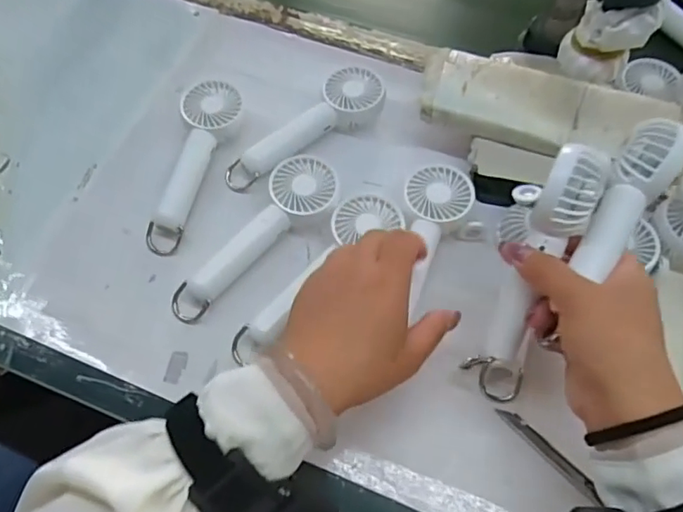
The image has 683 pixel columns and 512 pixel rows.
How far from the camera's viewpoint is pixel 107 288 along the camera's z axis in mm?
422

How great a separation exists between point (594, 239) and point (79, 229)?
0.388m

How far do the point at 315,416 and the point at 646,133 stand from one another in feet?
0.884

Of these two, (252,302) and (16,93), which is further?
(16,93)

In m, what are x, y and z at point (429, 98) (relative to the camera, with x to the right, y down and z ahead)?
(0.073, -0.131, 0.462)

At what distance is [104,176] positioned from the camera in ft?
1.567

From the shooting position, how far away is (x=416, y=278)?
0.414m

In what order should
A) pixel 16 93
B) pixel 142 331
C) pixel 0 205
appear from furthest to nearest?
pixel 16 93, pixel 0 205, pixel 142 331

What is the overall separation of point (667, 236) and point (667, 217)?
15 millimetres

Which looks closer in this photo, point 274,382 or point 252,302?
point 274,382

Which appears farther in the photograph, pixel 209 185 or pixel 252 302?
pixel 209 185

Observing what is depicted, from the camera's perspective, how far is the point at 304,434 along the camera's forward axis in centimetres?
29.5

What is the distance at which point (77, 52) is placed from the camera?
0.545 metres

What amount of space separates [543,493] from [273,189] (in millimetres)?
289

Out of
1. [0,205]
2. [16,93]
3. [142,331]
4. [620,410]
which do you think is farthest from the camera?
[16,93]

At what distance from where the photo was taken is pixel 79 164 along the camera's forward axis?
1.576ft

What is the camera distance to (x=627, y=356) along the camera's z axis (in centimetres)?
29.3

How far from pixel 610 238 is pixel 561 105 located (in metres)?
0.170

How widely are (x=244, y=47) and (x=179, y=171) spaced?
17.8 cm

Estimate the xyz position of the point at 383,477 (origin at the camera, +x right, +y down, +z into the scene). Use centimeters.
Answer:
(2.7, 14.6, 36.4)

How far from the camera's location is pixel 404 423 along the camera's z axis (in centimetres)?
38.4

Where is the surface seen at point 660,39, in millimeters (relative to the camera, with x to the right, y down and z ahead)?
(342, -234, 605)

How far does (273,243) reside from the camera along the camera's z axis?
441 millimetres
